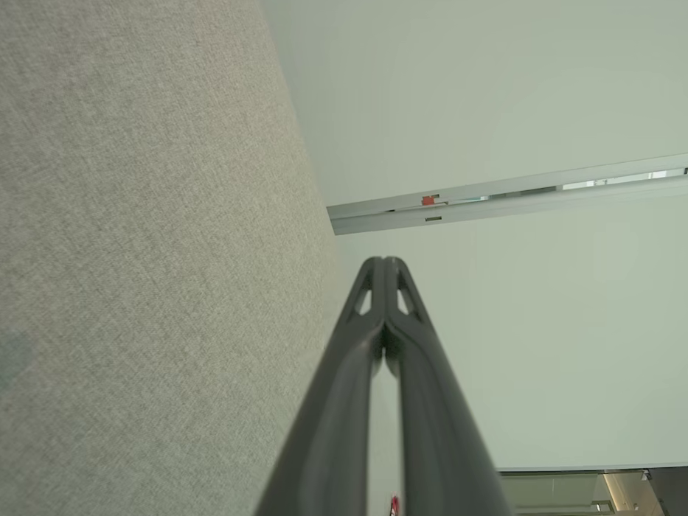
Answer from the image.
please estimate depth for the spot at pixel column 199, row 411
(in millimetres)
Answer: 207 mm, roughly.
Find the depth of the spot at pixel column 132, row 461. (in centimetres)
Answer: Looks like 16.9 cm.
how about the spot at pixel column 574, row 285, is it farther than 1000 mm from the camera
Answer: No
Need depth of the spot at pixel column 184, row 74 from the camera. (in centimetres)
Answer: About 22.3 cm from the camera.
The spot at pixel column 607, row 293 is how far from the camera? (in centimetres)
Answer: The spot at pixel column 607, row 293 sits about 78.0 cm away.
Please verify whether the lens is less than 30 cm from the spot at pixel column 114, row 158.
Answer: Yes
